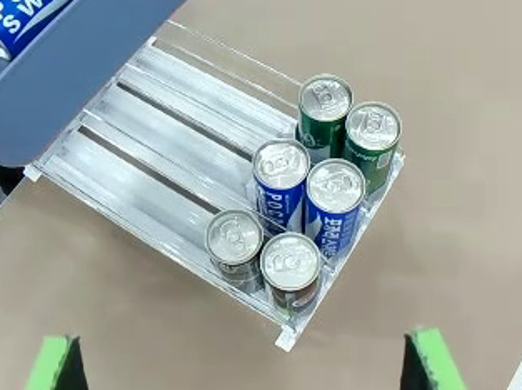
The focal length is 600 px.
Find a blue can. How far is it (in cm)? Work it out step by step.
Position in the image: (334, 182)
Edges: (306, 208), (359, 208)
Apparent size = 359 - 306 = 53 px
True size: about 4.6 cm
Depth = focal length * true size / apparent size = 600 * 4.6 / 53 = 52.1 cm
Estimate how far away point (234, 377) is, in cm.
58.4
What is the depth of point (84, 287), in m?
0.64
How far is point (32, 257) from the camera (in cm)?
65.9
